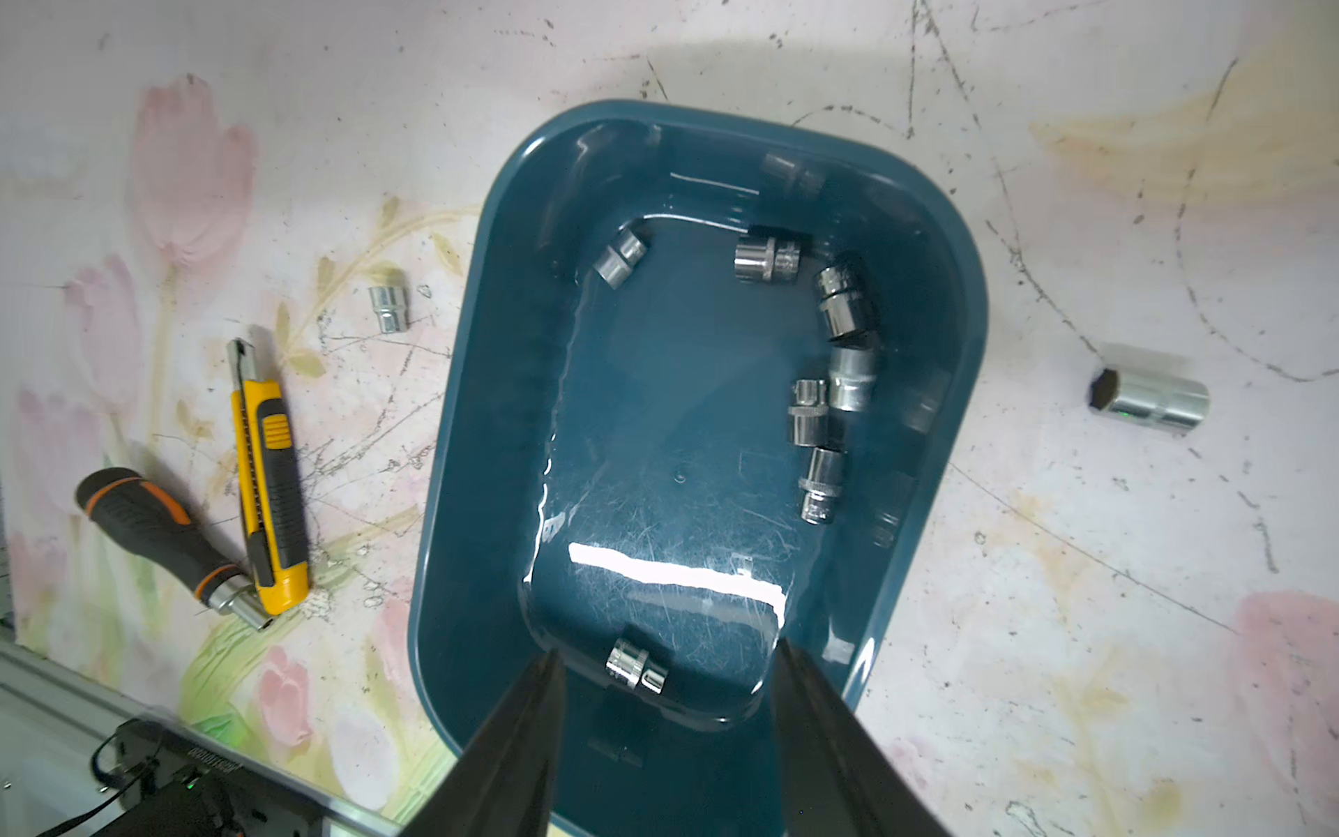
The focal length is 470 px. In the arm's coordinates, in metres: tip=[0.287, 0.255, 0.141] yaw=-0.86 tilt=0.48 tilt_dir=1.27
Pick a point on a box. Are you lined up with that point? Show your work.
Box: pixel (464, 404)
Spot straight below the gripper: (738, 513)
Gap right in the image: about -0.098 m
Gap up in the image: about 0.047 m
Image right, in the arm's axes = (cos(yaw), sin(yaw)) = (cos(-0.86), sin(-0.86)) = (0.652, -0.758)
Image up, in the arm's axes = (-sin(yaw), cos(yaw)) = (0.758, 0.652)
Move = gap right * image right + gap up * image up = -0.098 * (0.652, -0.758) + 0.047 * (0.758, 0.652) = (-0.028, 0.105) m
Target = tip + move = (0.287, 0.255) + (-0.028, 0.105) = (0.259, 0.360) m
Length of the move = sqrt((-0.028)^2 + 0.105^2) = 0.109 m
Lined up (within 0.02 m)? 0.109 >= 0.02, so no
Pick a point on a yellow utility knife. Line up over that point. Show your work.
Yellow utility knife: pixel (268, 478)
Spot straight below the gripper: (738, 513)
Gap right in the image: about -0.277 m
Gap up in the image: about 0.000 m
Image right, in the arm's axes = (cos(yaw), sin(yaw)) = (cos(-0.86), sin(-0.86)) = (0.652, -0.758)
Image up, in the arm's axes = (-sin(yaw), cos(yaw)) = (0.758, 0.652)
Move = gap right * image right + gap up * image up = -0.277 * (0.652, -0.758) + 0.000 * (0.758, 0.652) = (-0.181, 0.210) m
Target = tip + move = (0.287, 0.255) + (-0.181, 0.210) = (0.106, 0.465) m
Length of the move = sqrt((-0.181)^2 + 0.210^2) = 0.277 m
Lined up before moving (within 0.02 m)? 0.277 >= 0.02, so no
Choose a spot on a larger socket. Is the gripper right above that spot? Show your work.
Larger socket: pixel (1150, 397)
Spot straight below the gripper: (738, 513)
Gap right in the image: about 0.140 m
Gap up in the image: about 0.052 m
Image right, in the arm's axes = (cos(yaw), sin(yaw)) = (cos(-0.86), sin(-0.86)) = (0.652, -0.758)
Image up, in the arm's axes = (-sin(yaw), cos(yaw)) = (0.758, 0.652)
Move = gap right * image right + gap up * image up = 0.140 * (0.652, -0.758) + 0.052 * (0.758, 0.652) = (0.131, -0.072) m
Target = tip + move = (0.287, 0.255) + (0.131, -0.072) = (0.418, 0.183) m
Length of the move = sqrt(0.131^2 + (-0.072)^2) = 0.149 m
Lined up (within 0.02 m)? 0.149 >= 0.02, so no
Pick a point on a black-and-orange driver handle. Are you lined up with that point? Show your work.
Black-and-orange driver handle: pixel (159, 536)
Spot straight below the gripper: (738, 513)
Gap right in the image: about -0.369 m
Gap up in the image: about -0.040 m
Image right, in the arm's axes = (cos(yaw), sin(yaw)) = (cos(-0.86), sin(-0.86)) = (0.652, -0.758)
Image up, in the arm's axes = (-sin(yaw), cos(yaw)) = (0.758, 0.652)
Move = gap right * image right + gap up * image up = -0.369 * (0.652, -0.758) + (-0.040) * (0.758, 0.652) = (-0.271, 0.254) m
Target = tip + move = (0.287, 0.255) + (-0.271, 0.254) = (0.016, 0.509) m
Length of the move = sqrt((-0.271)^2 + 0.254^2) = 0.371 m
Lined up (within 0.02 m)? 0.371 >= 0.02, so no
